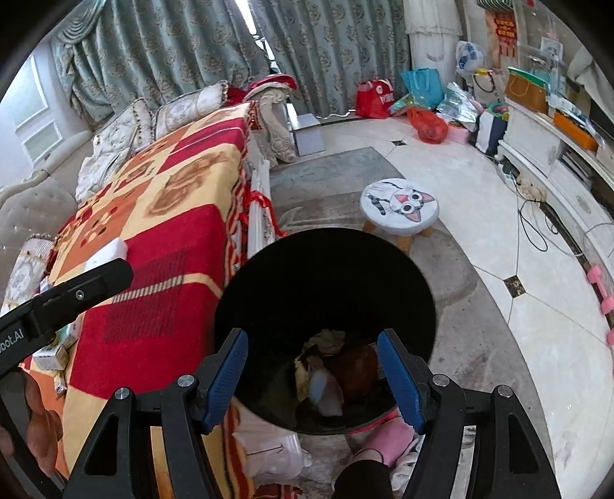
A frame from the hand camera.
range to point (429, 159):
113.3 centimeters
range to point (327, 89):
157.1 centimeters
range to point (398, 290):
23.4 centimeters
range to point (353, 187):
105.8 centimeters
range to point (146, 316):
21.4 centimeters
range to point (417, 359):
8.7 centimeters
